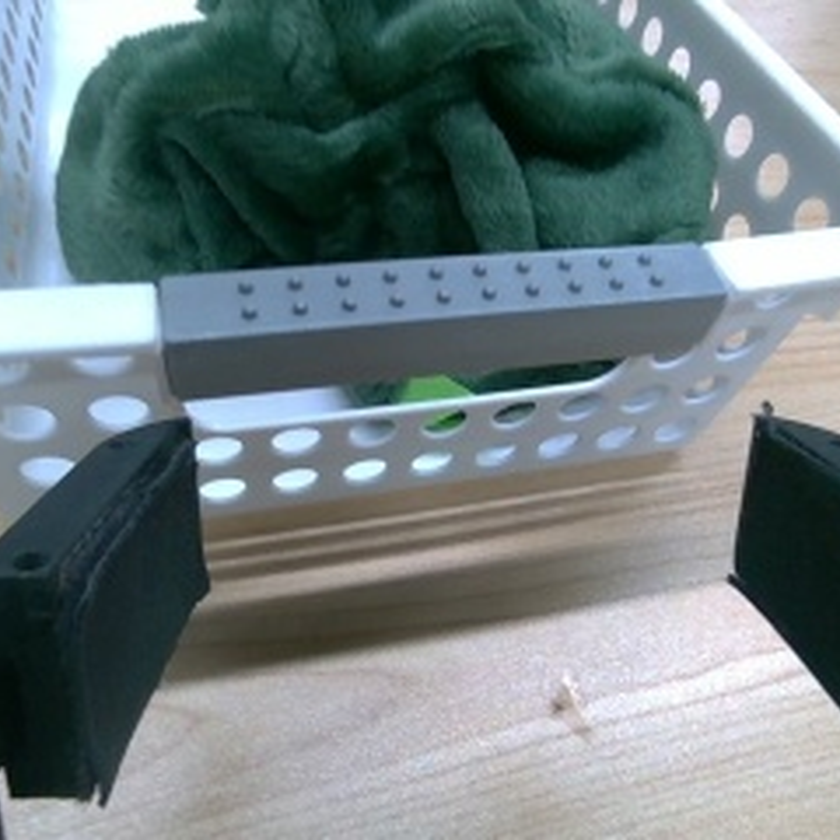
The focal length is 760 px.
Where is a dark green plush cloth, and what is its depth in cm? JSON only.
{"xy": [302, 131], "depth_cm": 14.8}
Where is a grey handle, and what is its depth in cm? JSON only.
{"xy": [351, 323], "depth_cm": 9.8}
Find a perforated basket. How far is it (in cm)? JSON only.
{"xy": [78, 355], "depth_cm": 9.4}
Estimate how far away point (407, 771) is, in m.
0.137
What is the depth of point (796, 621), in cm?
8.9
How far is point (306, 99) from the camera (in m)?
0.149
